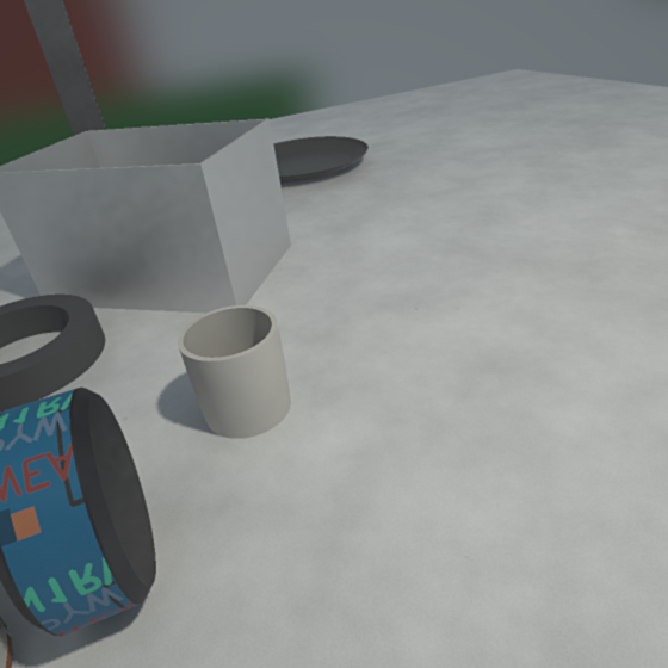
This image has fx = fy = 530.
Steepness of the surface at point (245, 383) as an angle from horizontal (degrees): 89°
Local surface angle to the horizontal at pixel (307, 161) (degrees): 0°
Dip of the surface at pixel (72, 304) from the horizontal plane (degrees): 1°
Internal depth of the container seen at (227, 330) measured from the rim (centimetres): 5.1 cm
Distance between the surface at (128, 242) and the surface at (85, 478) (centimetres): 25.4 cm
